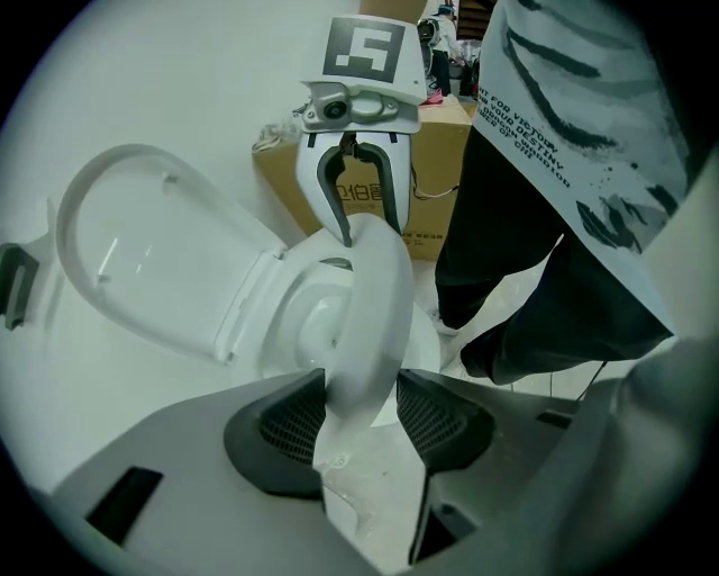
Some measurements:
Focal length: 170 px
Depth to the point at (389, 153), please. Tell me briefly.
Roughly 12.9 cm from the viewpoint.
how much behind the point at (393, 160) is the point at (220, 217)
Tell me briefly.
Looks like 20.0 cm.
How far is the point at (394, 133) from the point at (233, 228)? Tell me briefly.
Estimated: 43.9 cm.
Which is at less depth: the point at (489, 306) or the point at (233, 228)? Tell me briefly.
The point at (233, 228) is in front.
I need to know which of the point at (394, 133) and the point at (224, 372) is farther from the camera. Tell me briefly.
The point at (224, 372) is farther.
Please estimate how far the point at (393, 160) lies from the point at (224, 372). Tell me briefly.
They're about 56.2 cm apart.
